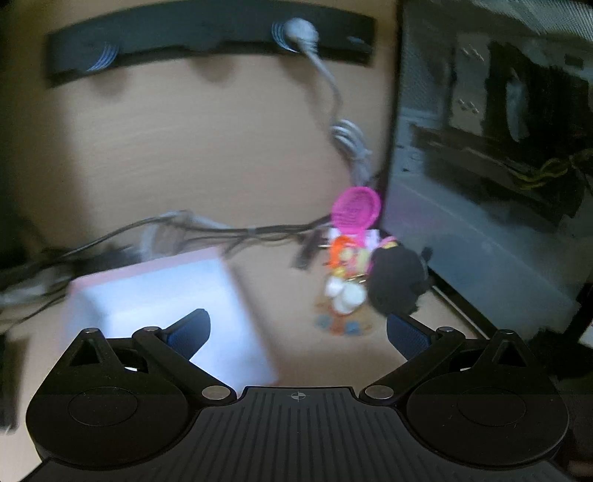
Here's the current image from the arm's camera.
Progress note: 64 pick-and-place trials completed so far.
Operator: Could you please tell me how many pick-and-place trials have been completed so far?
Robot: So far, 64 trials have been completed.
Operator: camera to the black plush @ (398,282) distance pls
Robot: Looks like 29.8 cm.
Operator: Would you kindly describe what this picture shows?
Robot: A black gripper with two blue-tipped fingers faces a light surface holding an open white box with pinkish edges, a small pile of colourful items, some cables, a power strip with a plug in it, and a computer case with an exposed interior.
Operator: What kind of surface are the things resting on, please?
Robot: A plain, light beige surface
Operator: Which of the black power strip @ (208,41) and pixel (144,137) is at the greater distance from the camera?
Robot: That's pixel (144,137).
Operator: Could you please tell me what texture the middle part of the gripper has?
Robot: The middle part of the gripper has a ribbed texture of narrow parallel ridges.
